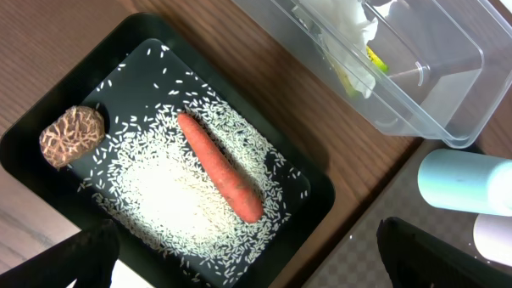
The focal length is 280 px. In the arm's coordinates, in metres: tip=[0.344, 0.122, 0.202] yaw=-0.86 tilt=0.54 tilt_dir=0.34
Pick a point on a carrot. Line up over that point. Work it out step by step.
Carrot: pixel (235, 189)
Going straight down, the gripper lands at: (207, 175)
Gap right in the picture: about 0.027 m
Gap up in the picture: about -0.013 m
Picture right, in the arm's axes = (cos(yaw), sin(yaw)) = (cos(-0.86), sin(-0.86)) = (0.652, -0.758)
Picture up, in the arm's axes = (-sin(yaw), cos(yaw)) = (0.758, 0.652)
Move = gap right * picture right + gap up * picture up = 0.027 * (0.652, -0.758) + (-0.013) * (0.758, 0.652) = (0.008, -0.029) m
Target = tip + move = (0.344, 0.122) + (0.008, -0.029) = (0.352, 0.093) m
Length of the move = sqrt(0.008^2 + (-0.029)^2) = 0.030 m
Lined up to begin with (within 0.02 m)? 0.030 >= 0.02, so no
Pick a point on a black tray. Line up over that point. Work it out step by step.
Black tray: pixel (52, 184)
Going straight down, the gripper lands at: (207, 175)
Gap right in the picture: about -0.148 m
Gap up in the picture: about -0.008 m
Picture right, in the arm's axes = (cos(yaw), sin(yaw)) = (cos(-0.86), sin(-0.86)) = (0.652, -0.758)
Picture up, in the arm's axes = (-sin(yaw), cos(yaw)) = (0.758, 0.652)
Move = gap right * picture right + gap up * picture up = -0.148 * (0.652, -0.758) + (-0.008) * (0.758, 0.652) = (-0.103, 0.107) m
Target = tip + move = (0.344, 0.122) + (-0.103, 0.107) = (0.241, 0.229) m
Length of the move = sqrt((-0.103)^2 + 0.107^2) = 0.149 m
Lined up to begin with (within 0.02 m)? 0.149 >= 0.02, so no
